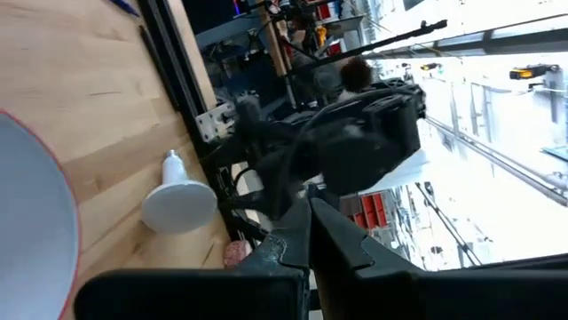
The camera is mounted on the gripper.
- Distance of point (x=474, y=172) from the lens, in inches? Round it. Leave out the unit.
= 160
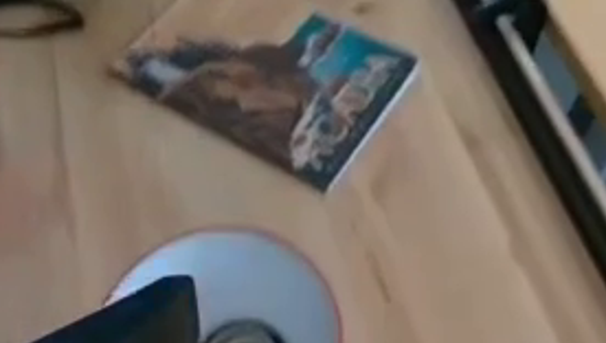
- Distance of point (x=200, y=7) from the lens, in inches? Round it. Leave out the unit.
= 26
